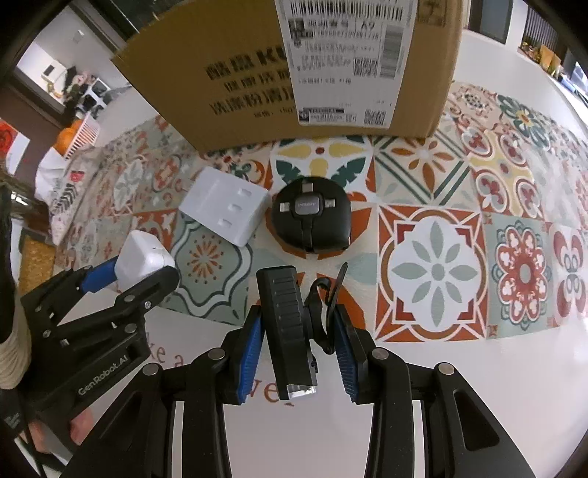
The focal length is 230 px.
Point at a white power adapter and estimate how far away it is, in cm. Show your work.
Pixel: (225, 203)
Opposite edges: (210, 229), (241, 178)
Size in pixels = sqrt((241 - 210)^2 + (229 - 178)^2) = 60 px
True size ≈ 4.8 cm
Depth = focal length * true size / size in pixels = 230 * 4.8 / 60 = 18.4 cm
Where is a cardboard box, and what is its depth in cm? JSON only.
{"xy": [193, 98], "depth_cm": 13.3}
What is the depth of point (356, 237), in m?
0.157
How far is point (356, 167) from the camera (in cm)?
17.1
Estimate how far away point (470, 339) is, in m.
0.119
